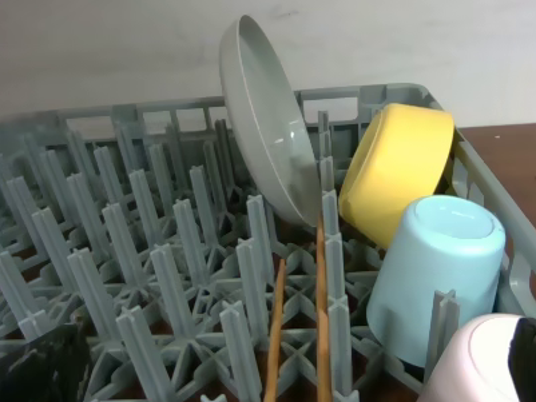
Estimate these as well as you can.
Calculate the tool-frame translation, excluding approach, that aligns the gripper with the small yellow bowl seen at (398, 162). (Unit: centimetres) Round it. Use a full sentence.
The alignment correction needed for the small yellow bowl seen at (398, 162) in gripper coordinates is 6 cm right and 4 cm down.

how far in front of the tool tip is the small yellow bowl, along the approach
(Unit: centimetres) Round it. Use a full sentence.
To be level with the small yellow bowl, the gripper must still advance 20 cm.

